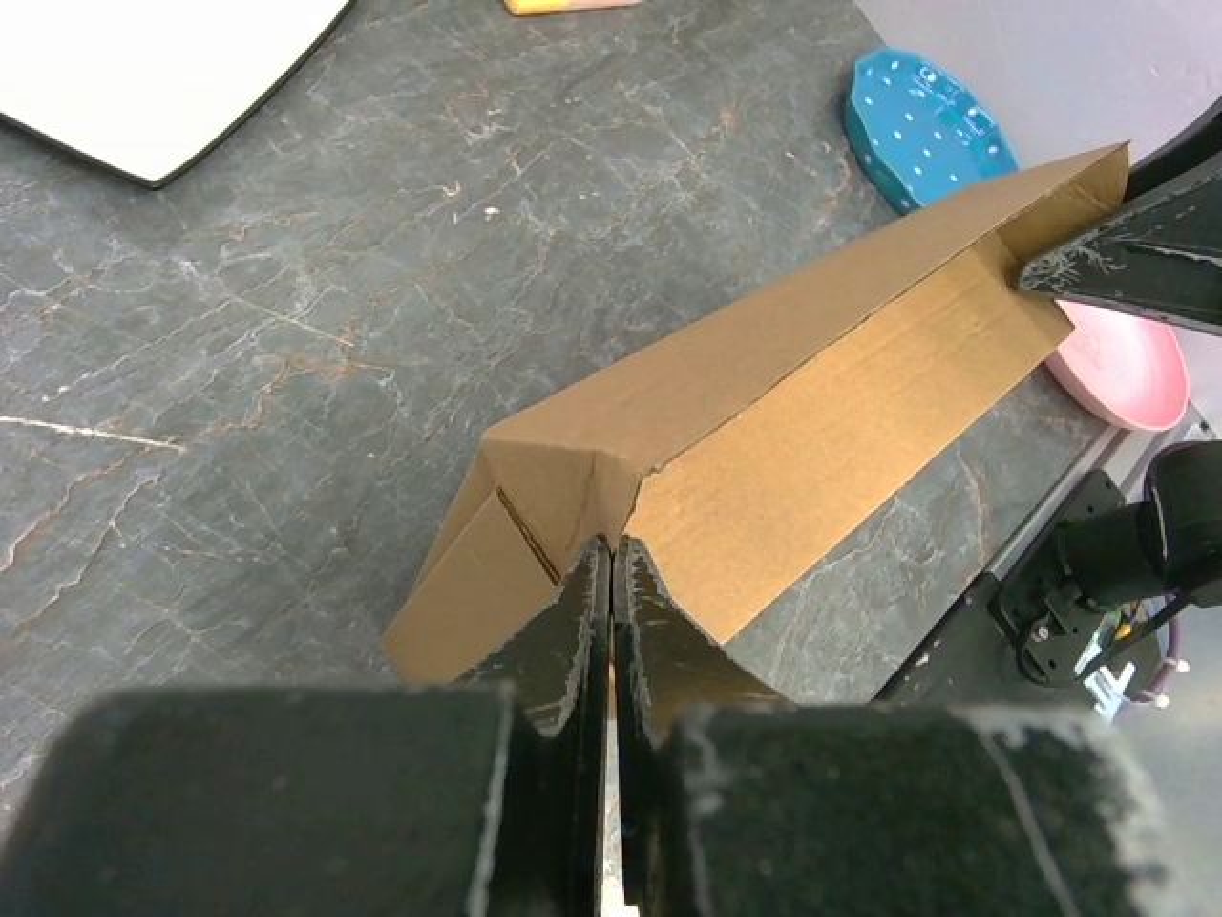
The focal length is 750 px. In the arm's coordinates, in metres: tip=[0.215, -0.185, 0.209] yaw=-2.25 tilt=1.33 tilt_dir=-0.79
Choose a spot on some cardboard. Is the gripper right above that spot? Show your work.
Cardboard: at (745, 440)
Spot straight below the gripper: (613, 554)
Offset right in the picture: about 0.053 m
Offset up in the picture: about 0.048 m
Picture right, in the arm's axes = (cos(yaw), sin(yaw)) = (cos(-2.25), sin(-2.25)) = (-0.628, -0.778)
Picture up, in the arm's axes = (-sin(yaw), cos(yaw)) = (0.778, -0.628)
Move = offset right * picture right + offset up * picture up = 0.053 * (-0.628, -0.778) + 0.048 * (0.778, -0.628) = (0.004, -0.071) m
Target = tip + move = (0.215, -0.185) + (0.004, -0.071) = (0.219, -0.256) m
Length of the move = sqrt(0.004^2 + (-0.071)^2) = 0.071 m
Lined up (within 0.02 m)? 0.071 >= 0.02, so no
